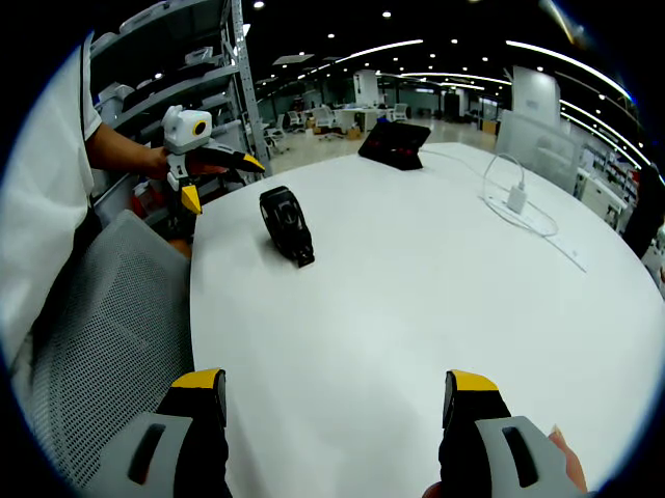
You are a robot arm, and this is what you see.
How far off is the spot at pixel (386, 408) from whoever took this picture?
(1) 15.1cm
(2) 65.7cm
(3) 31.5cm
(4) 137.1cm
(1) 15.1cm
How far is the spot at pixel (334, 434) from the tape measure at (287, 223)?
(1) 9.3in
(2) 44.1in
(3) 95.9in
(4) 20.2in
(1) 9.3in
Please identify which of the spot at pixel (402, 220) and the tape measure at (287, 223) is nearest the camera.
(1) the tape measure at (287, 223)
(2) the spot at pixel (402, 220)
(1) the tape measure at (287, 223)
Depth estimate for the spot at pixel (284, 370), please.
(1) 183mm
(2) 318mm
(1) 183mm
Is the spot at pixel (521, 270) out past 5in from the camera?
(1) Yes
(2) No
(1) Yes
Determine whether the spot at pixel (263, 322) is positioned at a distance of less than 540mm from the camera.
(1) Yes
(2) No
(1) Yes
